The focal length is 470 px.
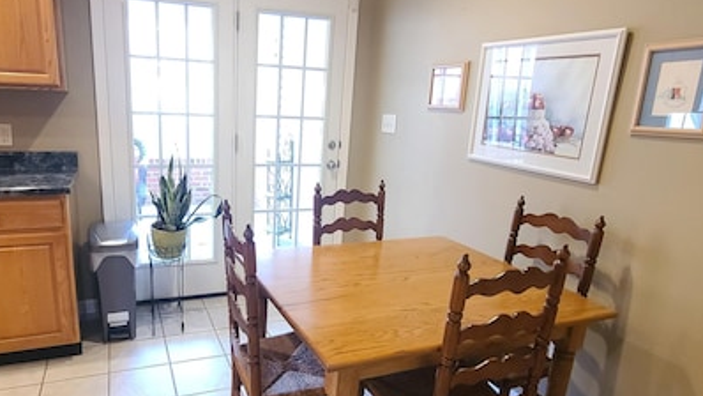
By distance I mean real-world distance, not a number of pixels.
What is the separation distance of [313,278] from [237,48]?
177cm

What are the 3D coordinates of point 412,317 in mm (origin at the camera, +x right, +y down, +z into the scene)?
(173, 360, 1431)

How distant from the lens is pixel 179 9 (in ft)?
8.79

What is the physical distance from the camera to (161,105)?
2731mm

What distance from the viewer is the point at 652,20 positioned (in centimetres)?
174

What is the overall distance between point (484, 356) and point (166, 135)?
217 cm

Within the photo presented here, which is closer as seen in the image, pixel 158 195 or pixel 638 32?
pixel 638 32

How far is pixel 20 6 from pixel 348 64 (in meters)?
1.91

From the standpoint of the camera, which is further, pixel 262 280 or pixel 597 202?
pixel 597 202

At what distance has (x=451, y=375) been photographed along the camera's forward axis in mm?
1252

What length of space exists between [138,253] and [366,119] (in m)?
1.78

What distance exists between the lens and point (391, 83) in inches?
124

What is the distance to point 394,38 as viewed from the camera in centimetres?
308

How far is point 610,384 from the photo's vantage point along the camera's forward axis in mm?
1882

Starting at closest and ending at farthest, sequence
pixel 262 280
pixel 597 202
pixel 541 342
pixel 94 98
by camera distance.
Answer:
1. pixel 541 342
2. pixel 262 280
3. pixel 597 202
4. pixel 94 98

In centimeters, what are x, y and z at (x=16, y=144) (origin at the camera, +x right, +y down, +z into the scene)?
(-184, -30, 238)

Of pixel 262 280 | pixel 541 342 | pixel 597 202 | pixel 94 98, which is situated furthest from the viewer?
pixel 94 98

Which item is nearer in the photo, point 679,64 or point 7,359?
point 679,64

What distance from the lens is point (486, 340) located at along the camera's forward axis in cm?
129

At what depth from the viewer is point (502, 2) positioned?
2.31 metres

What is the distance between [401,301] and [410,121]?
1.63 metres

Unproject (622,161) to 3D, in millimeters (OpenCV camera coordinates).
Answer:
(953, -123, 1841)

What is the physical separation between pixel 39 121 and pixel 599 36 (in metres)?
2.67
